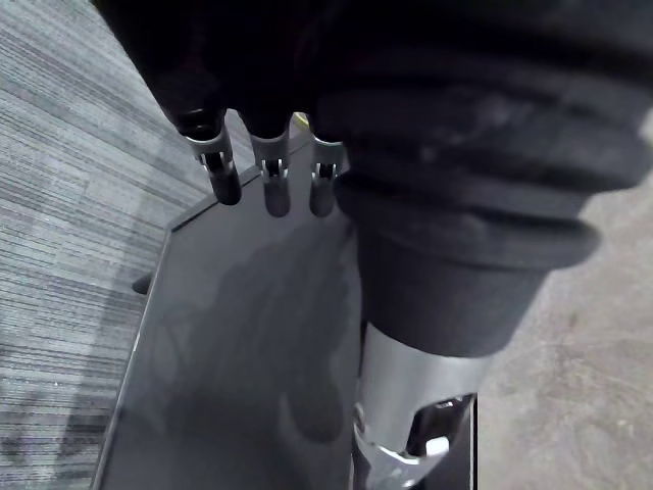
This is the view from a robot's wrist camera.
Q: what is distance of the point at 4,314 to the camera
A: 445 millimetres.
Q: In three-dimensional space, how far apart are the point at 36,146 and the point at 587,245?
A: 709 millimetres.
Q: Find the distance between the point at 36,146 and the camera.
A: 493 millimetres.
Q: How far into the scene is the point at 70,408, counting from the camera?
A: 485 millimetres.
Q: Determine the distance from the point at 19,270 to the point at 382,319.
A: 630 millimetres.
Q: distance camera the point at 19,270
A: 463 millimetres.
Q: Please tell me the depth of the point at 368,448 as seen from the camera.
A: 90 millimetres.
